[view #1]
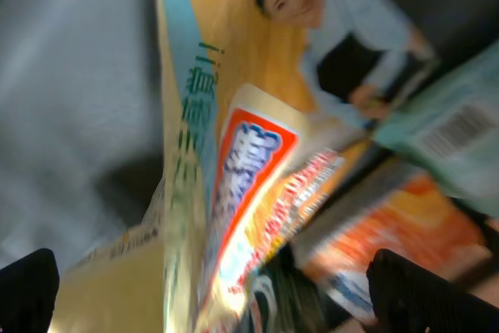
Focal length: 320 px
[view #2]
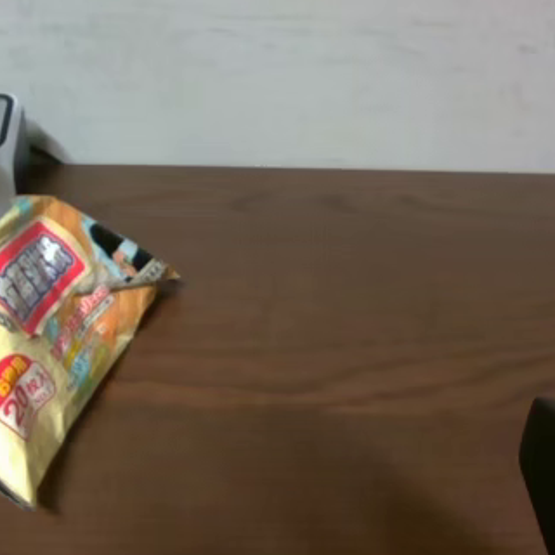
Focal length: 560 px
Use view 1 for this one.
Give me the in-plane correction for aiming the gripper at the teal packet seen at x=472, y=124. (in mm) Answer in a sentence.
The move is 109 mm right and 25 mm up.

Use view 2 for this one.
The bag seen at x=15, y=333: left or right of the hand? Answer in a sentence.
Pretty sure it's left.

